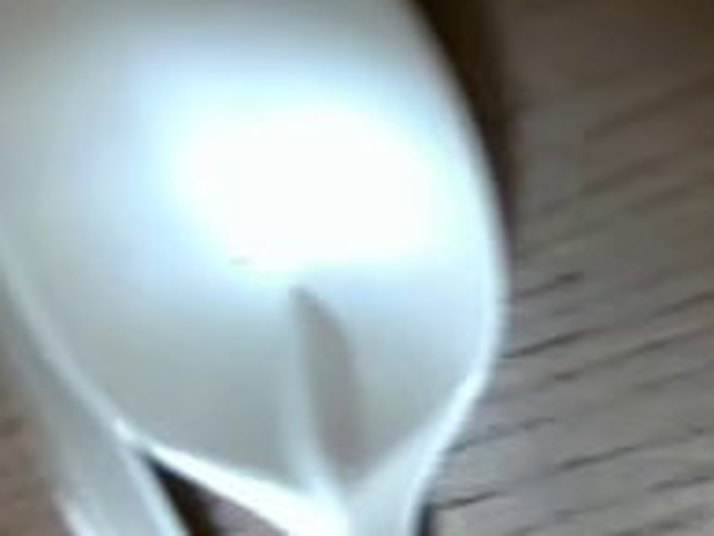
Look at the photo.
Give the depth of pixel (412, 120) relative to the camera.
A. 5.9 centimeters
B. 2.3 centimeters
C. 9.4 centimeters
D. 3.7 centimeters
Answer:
C
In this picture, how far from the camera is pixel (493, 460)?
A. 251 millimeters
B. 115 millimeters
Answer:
B
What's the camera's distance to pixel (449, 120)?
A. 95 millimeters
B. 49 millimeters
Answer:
A
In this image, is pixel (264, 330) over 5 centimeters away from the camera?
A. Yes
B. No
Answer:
A
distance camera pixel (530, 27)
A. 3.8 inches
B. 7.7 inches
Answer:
A
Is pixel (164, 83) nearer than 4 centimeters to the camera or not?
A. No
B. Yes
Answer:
A
